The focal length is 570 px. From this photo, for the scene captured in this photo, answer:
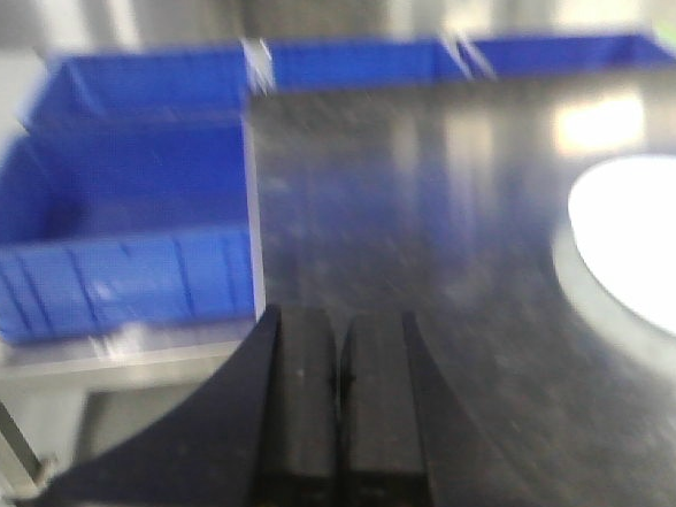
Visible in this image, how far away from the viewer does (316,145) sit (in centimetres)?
50.0

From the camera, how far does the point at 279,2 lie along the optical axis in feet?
1.701

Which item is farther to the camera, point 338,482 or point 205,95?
point 205,95

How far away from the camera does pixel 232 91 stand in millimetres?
1316

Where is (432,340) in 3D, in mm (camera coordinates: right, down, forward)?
(56, 51, 340)

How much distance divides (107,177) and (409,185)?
0.765 m

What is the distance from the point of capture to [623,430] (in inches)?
11.84

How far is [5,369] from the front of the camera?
795 mm

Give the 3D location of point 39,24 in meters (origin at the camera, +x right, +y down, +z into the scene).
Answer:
(-0.269, -0.206, 0.500)

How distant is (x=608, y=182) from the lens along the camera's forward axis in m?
0.447

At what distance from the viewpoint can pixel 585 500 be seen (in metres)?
0.274

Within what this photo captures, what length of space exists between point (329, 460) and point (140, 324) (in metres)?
0.817

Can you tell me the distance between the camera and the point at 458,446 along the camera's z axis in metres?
0.081

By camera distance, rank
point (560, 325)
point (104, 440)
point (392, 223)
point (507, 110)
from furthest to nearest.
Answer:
1. point (104, 440)
2. point (507, 110)
3. point (392, 223)
4. point (560, 325)

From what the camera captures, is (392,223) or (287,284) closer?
(287,284)

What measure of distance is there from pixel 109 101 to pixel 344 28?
0.927m

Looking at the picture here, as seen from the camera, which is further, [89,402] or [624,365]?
[89,402]

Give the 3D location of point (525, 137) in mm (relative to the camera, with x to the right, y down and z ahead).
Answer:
(171, -106, 517)

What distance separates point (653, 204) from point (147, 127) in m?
0.822

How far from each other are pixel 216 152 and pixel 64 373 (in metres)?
0.464

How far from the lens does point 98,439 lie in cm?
122.0

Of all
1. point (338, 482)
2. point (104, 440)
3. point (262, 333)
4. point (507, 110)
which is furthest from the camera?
point (104, 440)

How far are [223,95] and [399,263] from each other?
41.57 inches
